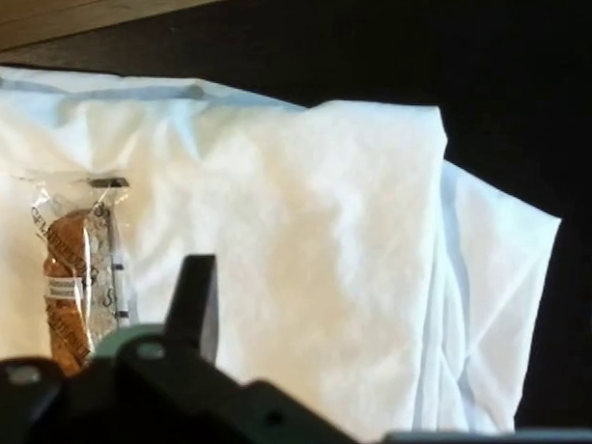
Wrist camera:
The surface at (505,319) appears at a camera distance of 35.1cm.
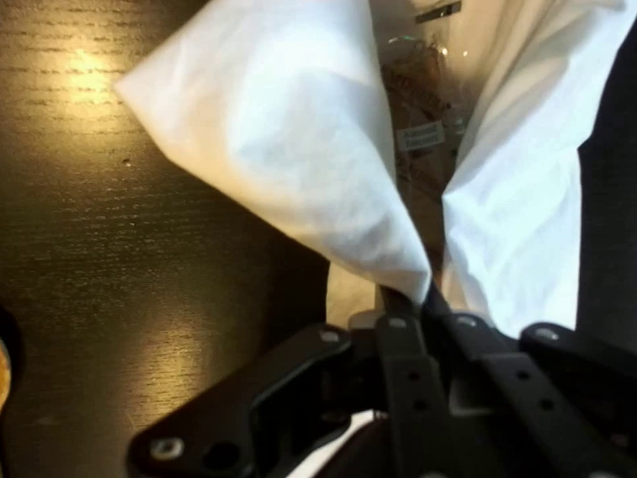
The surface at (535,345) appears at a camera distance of 11.9cm.
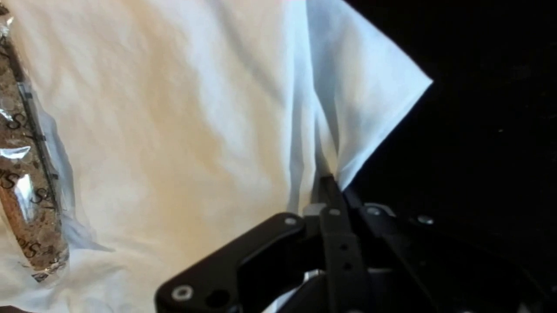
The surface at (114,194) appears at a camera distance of 19.6cm.
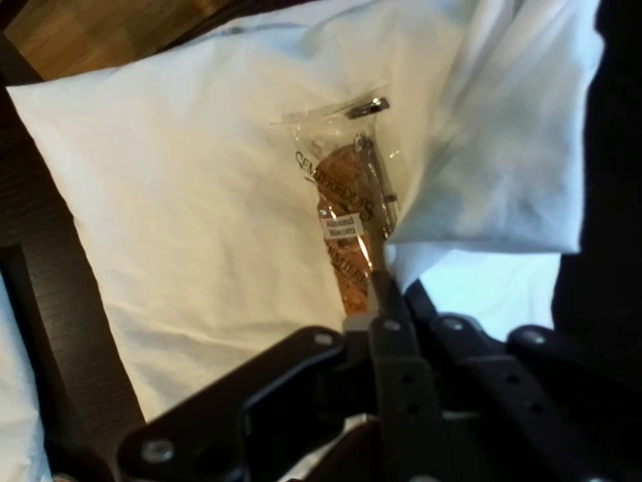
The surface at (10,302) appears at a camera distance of 33.2cm.
